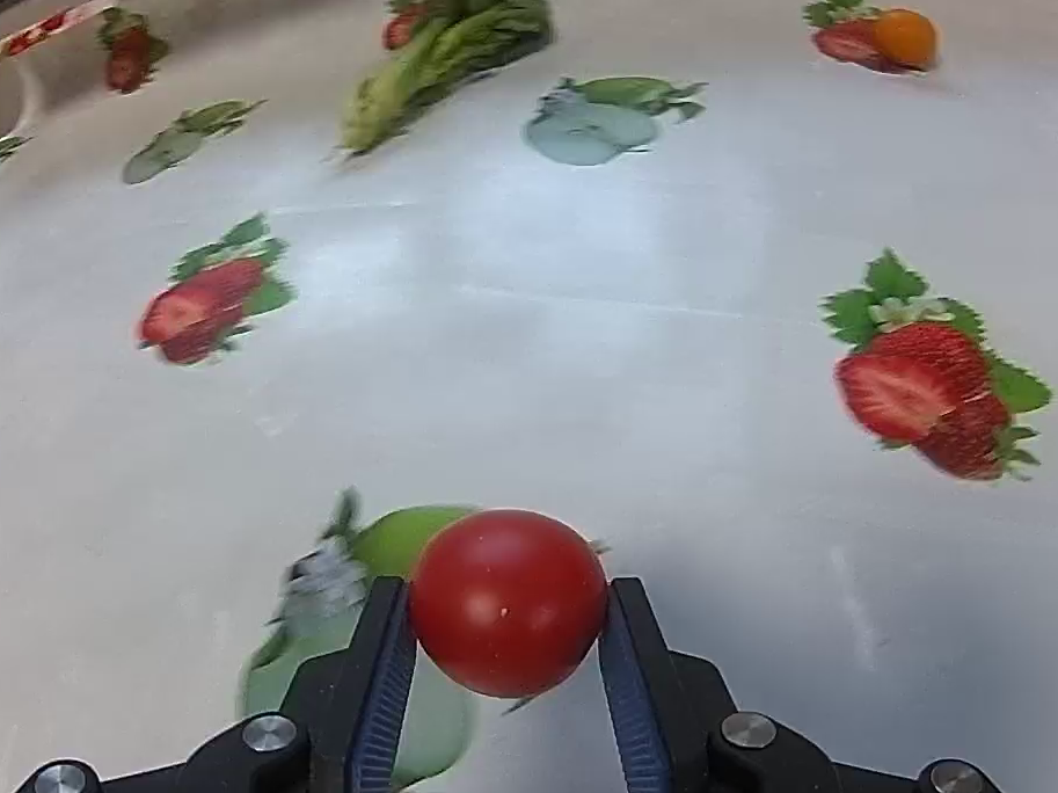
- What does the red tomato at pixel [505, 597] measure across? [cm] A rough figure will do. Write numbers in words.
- Three centimetres
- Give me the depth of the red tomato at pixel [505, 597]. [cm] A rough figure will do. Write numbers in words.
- Eleven centimetres
